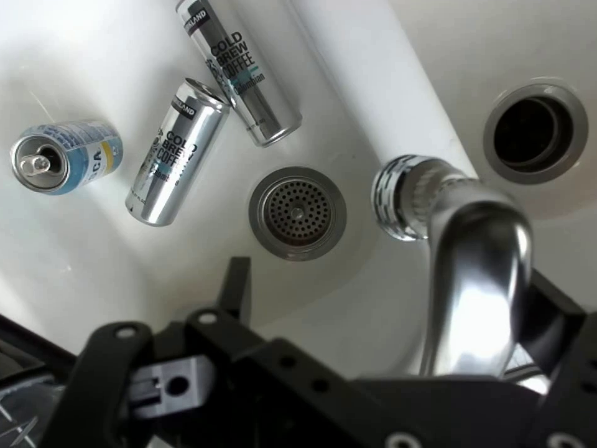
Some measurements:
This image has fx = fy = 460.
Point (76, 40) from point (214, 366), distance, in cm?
49 cm.

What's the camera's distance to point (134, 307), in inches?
20 in.

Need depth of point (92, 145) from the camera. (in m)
0.44 m.

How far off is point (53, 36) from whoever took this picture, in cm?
48 cm.

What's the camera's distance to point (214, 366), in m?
0.11 m.

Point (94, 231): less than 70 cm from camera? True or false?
True.

